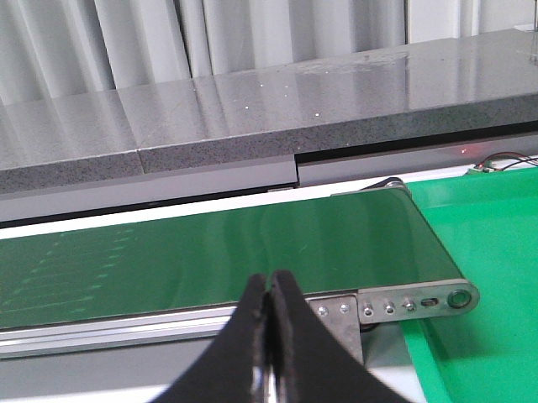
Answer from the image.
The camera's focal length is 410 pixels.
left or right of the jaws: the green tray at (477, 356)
right
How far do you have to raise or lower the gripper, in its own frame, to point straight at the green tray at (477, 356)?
down by 15.1 cm
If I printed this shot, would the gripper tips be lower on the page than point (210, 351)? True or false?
false
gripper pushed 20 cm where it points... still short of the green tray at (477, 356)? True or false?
false
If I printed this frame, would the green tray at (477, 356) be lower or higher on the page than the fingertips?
lower
